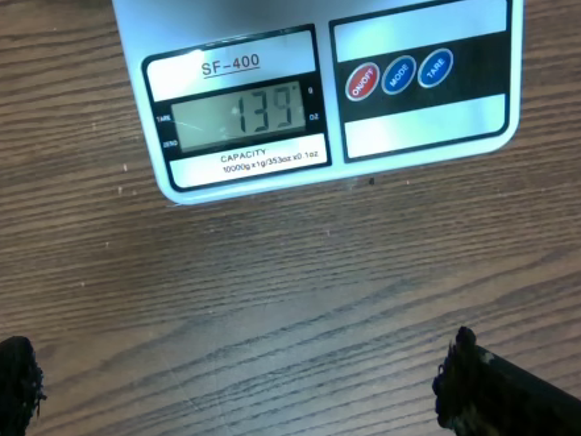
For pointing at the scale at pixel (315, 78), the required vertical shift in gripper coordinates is up.
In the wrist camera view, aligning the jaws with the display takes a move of 0.01 metres to the left and 0.03 metres up.
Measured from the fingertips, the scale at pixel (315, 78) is 0.12 metres away.
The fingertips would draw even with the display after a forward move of 0.10 metres.
